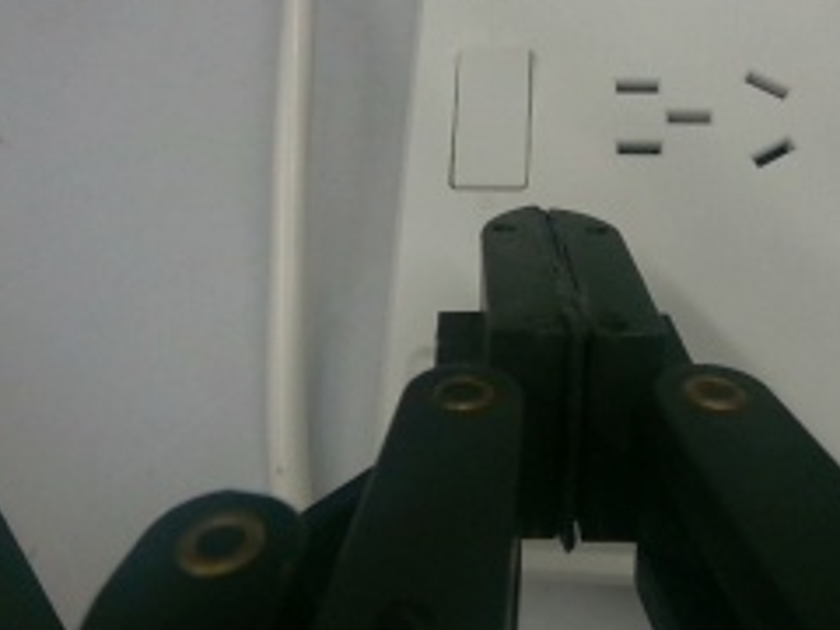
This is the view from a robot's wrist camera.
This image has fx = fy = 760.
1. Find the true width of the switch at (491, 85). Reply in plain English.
The estimated width of the switch at (491, 85) is 1.3 cm.
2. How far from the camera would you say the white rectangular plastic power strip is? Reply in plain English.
The white rectangular plastic power strip sits 13.8 cm from the camera.
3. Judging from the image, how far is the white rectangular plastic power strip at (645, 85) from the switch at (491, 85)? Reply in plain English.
As the crow flies, the white rectangular plastic power strip at (645, 85) to the switch at (491, 85) is 2.8 cm.
